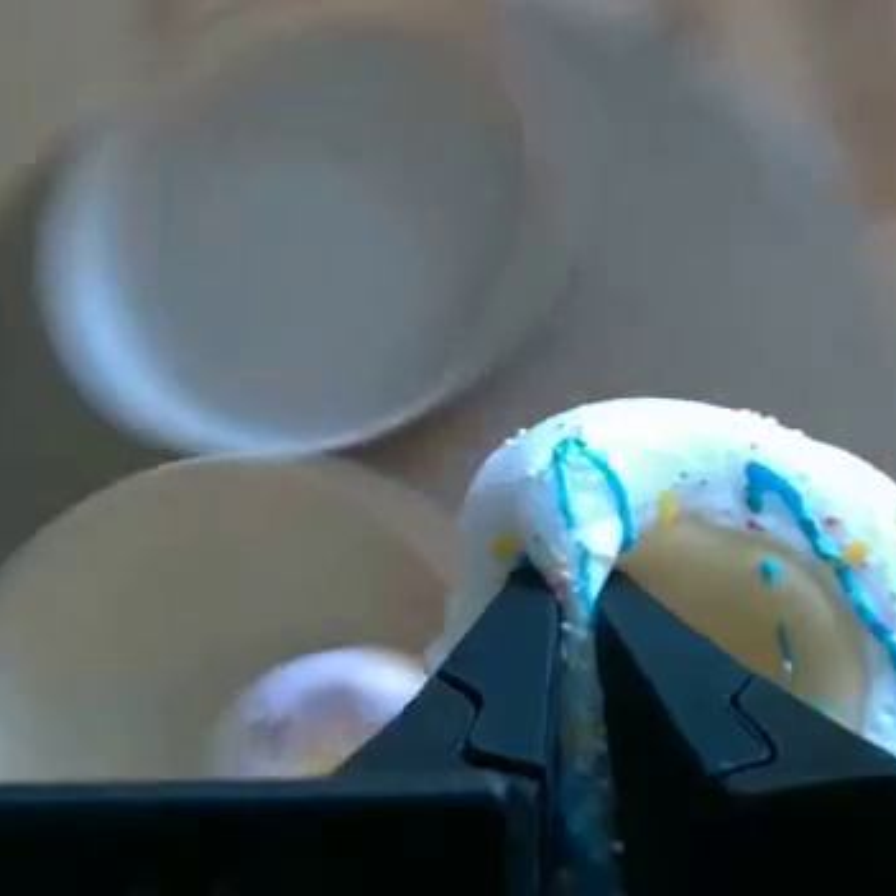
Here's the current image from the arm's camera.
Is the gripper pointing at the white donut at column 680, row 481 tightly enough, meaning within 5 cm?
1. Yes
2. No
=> 1.
